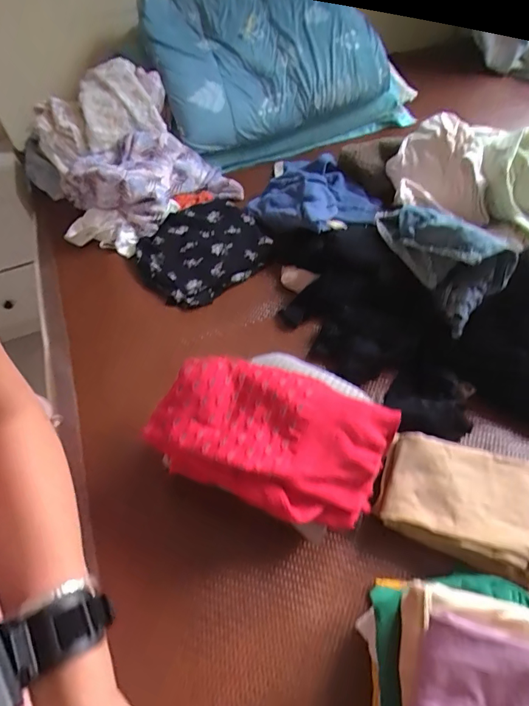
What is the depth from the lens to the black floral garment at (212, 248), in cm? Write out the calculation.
Edges: (149, 288), (254, 217)
True size parallel to the image plane ≈ 26.8 cm
Size in pixels = √((254 - 149)² + (288 - 217)²) = 127 px
Focal length ≈ 440 px
Distance from the camera = focal length · true size / size in pixels = 440 · 26.8 / 127 = 92.9 cm
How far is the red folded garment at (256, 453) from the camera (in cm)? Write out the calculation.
Edges: (151, 413), (370, 509)
True size parallel to the image plane ≈ 31.9 cm
Size in pixels = √((370 - 151)² + (509 - 413)²) = 239 px
Distance from the camera = focal length · true size / size in pixels = 440 · 31.9 / 239 = 58.7 cm
